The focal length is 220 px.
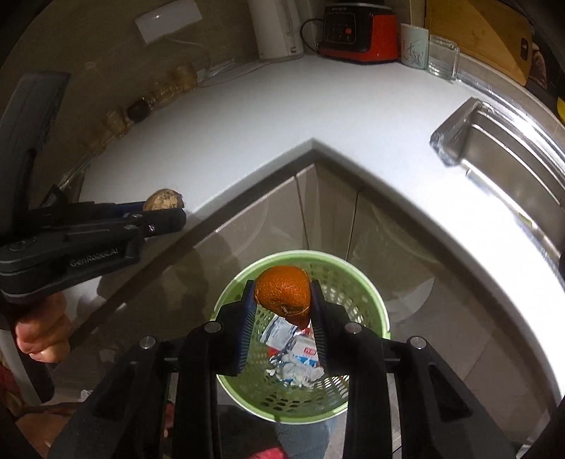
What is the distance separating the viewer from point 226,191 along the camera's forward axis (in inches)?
9.22

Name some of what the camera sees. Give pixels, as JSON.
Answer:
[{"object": "sink", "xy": [501, 148]}]

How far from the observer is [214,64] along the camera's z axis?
1.824ft

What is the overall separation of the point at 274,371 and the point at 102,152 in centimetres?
76.7

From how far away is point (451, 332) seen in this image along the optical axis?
235mm

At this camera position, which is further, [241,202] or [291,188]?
[291,188]

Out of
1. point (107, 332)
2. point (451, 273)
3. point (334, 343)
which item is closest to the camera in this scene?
point (334, 343)

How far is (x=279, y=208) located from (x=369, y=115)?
0.655 feet

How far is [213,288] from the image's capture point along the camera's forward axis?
1.161 ft

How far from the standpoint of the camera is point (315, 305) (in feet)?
0.316

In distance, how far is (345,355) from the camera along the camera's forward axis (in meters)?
0.068

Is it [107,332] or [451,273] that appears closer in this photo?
[451,273]

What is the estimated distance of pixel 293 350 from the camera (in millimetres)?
423

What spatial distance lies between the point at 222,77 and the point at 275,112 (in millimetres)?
392

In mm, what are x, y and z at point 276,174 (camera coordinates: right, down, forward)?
(-7, -75, 274)

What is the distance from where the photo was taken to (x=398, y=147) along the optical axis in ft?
0.732

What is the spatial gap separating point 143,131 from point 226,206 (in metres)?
0.402

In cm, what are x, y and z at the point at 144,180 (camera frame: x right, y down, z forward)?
(-21.5, -8.2, 28.7)
